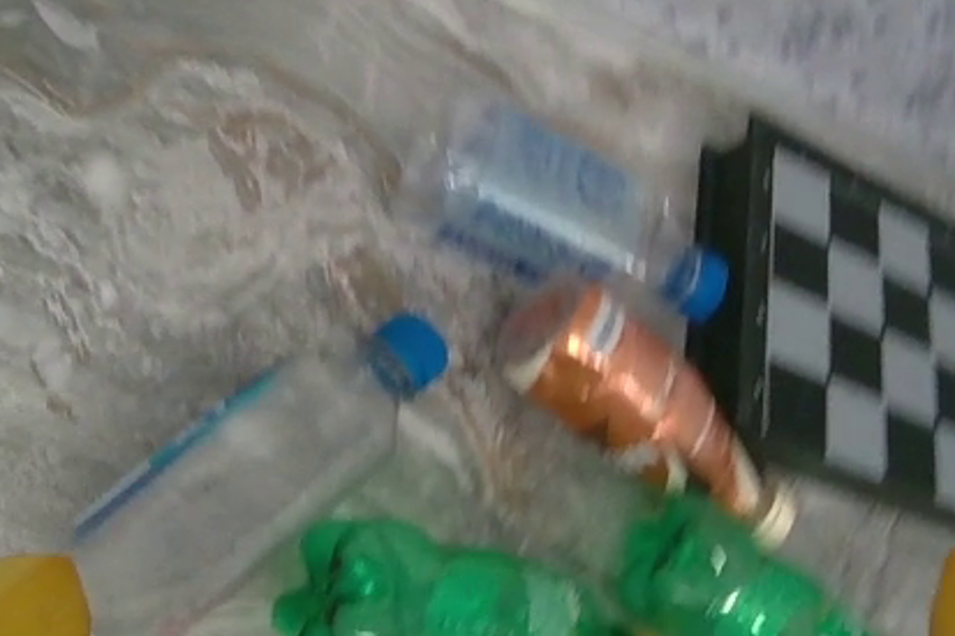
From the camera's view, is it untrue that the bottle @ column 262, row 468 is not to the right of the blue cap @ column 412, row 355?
no
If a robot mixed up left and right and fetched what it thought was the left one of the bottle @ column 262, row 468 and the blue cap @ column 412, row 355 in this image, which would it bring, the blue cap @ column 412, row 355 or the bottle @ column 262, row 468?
the blue cap
